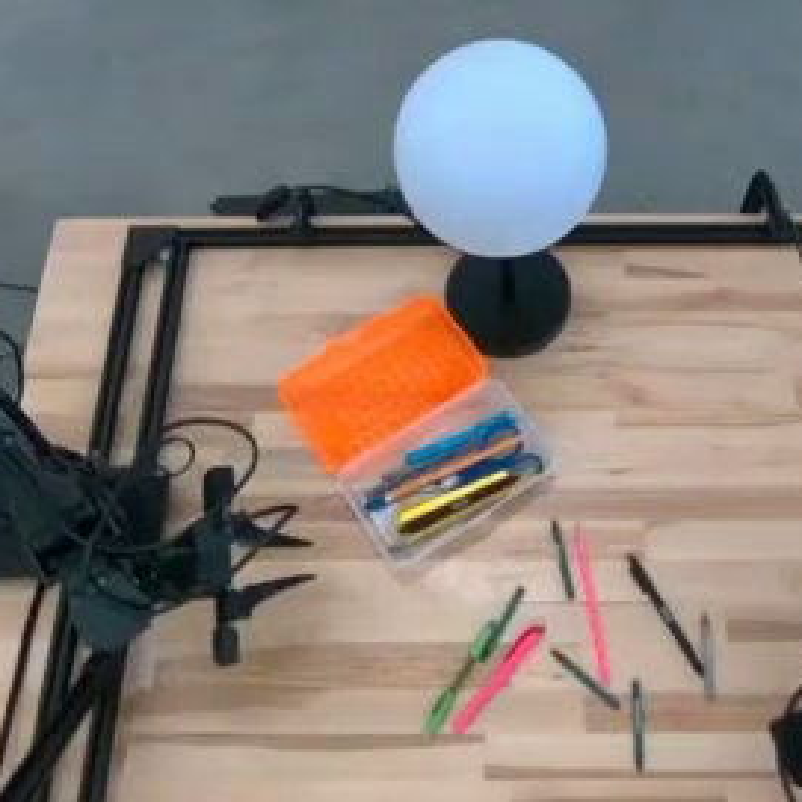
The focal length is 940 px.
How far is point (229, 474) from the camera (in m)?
0.901
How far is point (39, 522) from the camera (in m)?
0.818
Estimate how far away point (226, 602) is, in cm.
87.1
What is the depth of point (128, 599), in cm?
77.8
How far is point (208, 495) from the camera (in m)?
0.895
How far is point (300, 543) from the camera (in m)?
0.926
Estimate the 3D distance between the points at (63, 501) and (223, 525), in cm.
14.3
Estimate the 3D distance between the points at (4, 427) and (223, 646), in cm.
26.8
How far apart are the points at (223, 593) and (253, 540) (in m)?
0.055
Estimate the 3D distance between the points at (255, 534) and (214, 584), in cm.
8.7
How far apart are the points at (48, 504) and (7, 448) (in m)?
0.060
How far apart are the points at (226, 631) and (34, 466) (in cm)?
22.2
